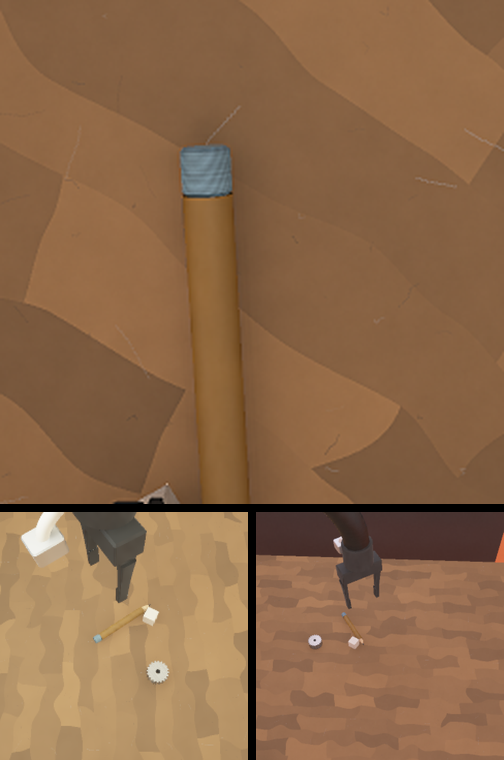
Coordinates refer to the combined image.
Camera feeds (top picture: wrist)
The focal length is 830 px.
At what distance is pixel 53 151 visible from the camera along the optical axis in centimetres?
23.1

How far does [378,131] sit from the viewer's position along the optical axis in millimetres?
223

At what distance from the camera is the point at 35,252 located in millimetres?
237

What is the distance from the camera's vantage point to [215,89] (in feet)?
0.735

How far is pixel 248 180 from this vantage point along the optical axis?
8.99 inches

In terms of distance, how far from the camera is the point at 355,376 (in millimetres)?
237

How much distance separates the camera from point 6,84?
22.8cm

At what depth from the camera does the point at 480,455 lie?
9.42 inches
